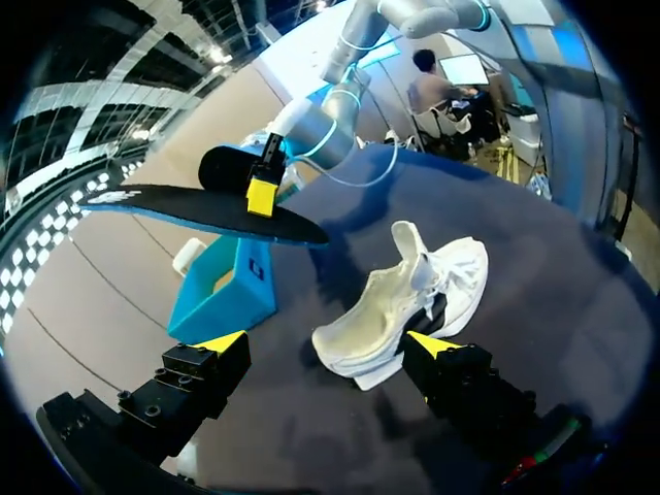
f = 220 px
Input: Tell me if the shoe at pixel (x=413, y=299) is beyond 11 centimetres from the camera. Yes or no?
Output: Yes.
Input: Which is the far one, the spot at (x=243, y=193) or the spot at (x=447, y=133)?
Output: spot at (x=447, y=133)
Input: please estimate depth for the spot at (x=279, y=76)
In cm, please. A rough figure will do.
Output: 146
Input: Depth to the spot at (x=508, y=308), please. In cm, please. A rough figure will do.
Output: 23
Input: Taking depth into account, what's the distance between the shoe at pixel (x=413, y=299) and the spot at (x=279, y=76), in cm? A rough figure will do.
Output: 211
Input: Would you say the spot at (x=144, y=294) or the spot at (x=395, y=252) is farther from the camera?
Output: spot at (x=144, y=294)
